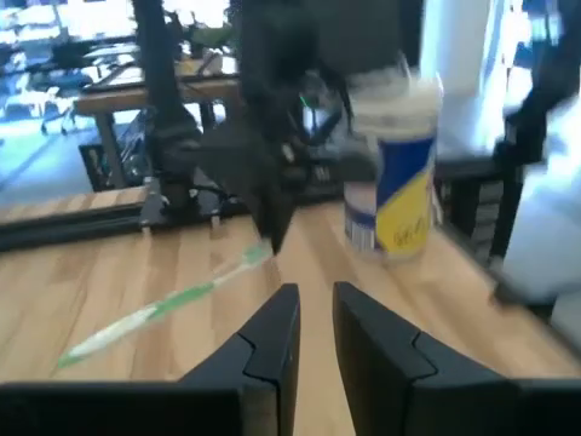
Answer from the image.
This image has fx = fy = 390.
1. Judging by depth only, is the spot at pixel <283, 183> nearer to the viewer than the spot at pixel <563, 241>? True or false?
true
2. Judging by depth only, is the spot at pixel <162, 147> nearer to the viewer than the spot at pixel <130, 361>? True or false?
false
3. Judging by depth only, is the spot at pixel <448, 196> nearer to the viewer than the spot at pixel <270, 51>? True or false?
false
